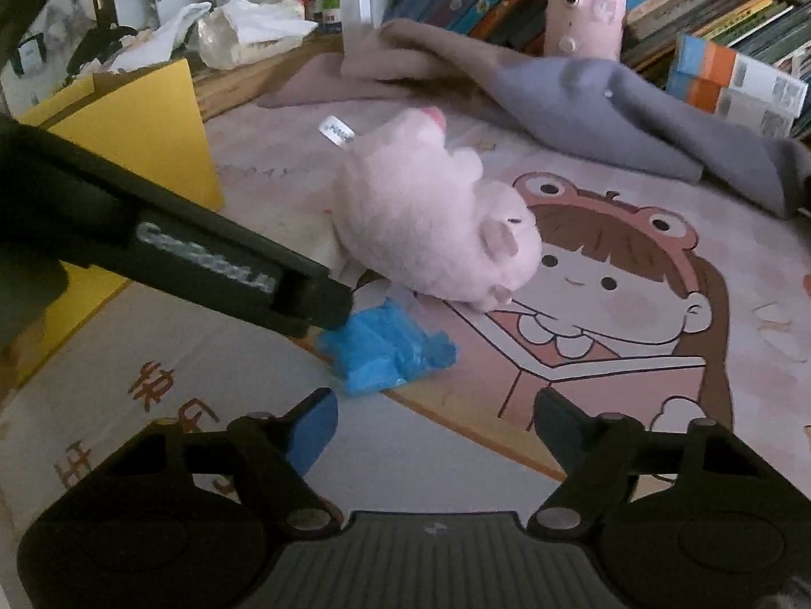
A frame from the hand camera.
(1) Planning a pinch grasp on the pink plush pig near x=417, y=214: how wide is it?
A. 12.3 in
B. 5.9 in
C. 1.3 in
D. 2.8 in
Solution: D. 2.8 in
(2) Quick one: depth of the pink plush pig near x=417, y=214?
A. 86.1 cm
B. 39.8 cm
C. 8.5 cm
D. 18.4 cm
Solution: D. 18.4 cm
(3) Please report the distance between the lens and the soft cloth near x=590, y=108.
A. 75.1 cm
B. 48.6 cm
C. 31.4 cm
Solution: C. 31.4 cm
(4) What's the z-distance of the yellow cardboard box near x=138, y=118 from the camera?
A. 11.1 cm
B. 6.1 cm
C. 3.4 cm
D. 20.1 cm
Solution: D. 20.1 cm
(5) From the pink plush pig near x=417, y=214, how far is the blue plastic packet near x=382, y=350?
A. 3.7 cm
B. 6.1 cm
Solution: B. 6.1 cm
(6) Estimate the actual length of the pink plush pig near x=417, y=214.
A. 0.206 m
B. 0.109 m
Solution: B. 0.109 m
